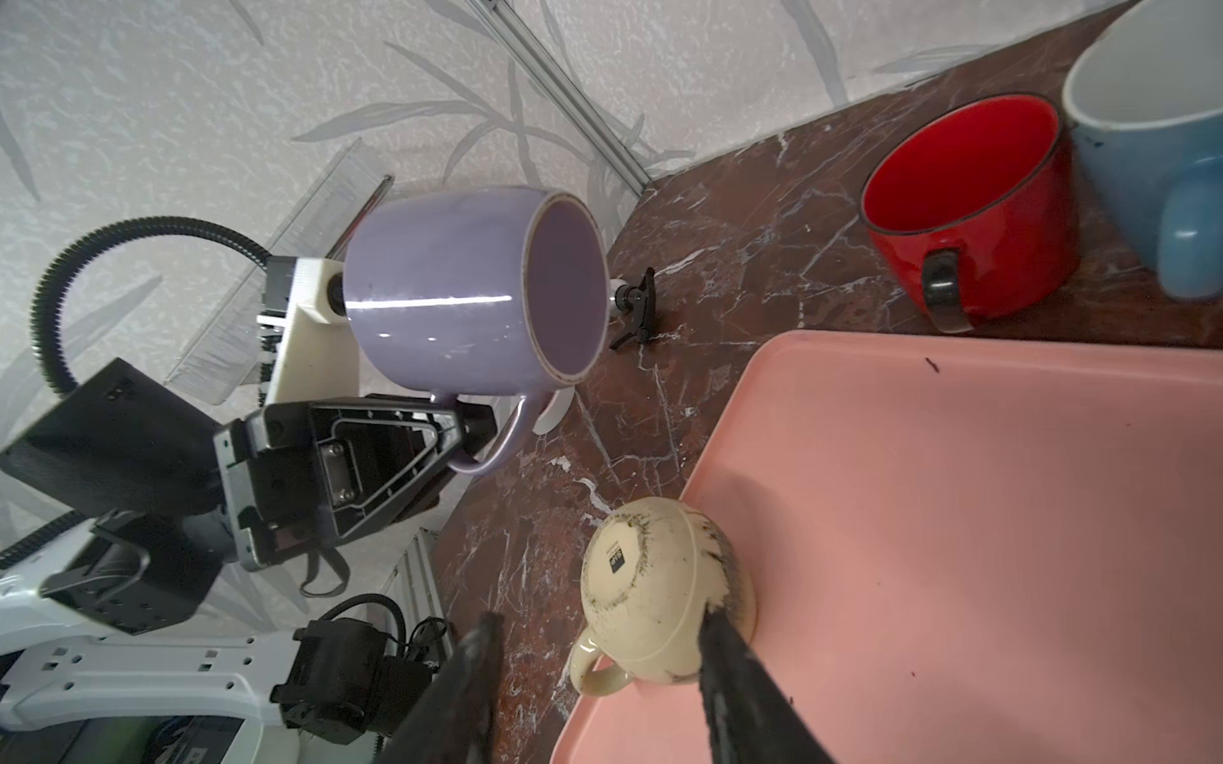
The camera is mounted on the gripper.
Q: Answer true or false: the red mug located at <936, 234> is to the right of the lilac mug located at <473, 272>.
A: true
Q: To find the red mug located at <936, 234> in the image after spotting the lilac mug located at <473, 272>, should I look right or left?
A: right
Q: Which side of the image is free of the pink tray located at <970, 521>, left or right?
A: left
